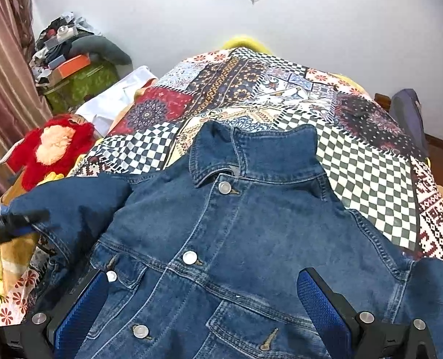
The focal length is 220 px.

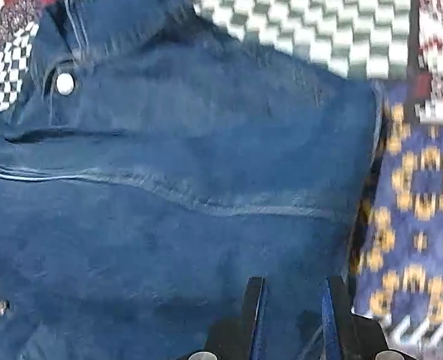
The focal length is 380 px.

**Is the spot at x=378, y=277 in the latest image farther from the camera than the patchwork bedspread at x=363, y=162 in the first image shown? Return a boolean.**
False

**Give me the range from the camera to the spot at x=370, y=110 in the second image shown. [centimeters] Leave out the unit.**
21.7

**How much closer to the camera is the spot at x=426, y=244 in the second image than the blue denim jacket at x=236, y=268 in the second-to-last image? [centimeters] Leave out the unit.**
4.7

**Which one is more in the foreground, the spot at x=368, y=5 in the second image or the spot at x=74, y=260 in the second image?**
spot at x=74, y=260 in the second image

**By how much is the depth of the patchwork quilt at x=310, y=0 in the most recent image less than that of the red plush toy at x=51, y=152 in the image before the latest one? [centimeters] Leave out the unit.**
21.0

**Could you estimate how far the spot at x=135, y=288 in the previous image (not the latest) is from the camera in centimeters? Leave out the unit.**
22.9

